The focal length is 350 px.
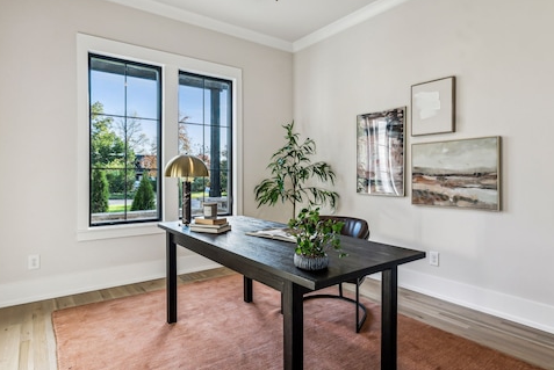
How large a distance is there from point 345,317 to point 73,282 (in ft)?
8.09

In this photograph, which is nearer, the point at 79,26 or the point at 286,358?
the point at 286,358

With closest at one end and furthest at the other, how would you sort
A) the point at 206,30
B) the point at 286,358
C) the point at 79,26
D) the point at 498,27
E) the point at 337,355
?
the point at 286,358, the point at 337,355, the point at 498,27, the point at 79,26, the point at 206,30

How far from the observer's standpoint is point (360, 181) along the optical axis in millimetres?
3754

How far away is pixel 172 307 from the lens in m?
2.59

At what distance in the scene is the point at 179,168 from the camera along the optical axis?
7.77 ft

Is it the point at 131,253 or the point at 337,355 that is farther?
the point at 131,253

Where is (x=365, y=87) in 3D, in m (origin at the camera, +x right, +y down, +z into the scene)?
(0.95, -1.05, 3.71)

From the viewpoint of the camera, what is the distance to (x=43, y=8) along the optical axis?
300 centimetres

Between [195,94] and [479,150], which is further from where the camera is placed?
[195,94]

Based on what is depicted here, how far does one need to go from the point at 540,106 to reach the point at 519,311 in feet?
4.96

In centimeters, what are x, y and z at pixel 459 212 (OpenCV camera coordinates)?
(154, 23, 295)

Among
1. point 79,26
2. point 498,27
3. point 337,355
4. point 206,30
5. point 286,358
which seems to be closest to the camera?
point 286,358

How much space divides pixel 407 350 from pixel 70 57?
11.9ft

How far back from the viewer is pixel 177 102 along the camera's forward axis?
12.2 ft

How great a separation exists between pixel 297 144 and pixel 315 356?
292cm

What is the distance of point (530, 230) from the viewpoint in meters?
2.55

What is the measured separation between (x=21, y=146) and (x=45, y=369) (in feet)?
6.22

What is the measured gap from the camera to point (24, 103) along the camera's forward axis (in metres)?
2.93

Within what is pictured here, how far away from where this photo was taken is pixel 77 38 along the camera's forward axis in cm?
315

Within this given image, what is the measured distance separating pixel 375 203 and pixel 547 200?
1.46 m

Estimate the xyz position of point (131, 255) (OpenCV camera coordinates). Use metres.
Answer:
(-1.49, 0.72, 3.53)

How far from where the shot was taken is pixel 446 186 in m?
2.99
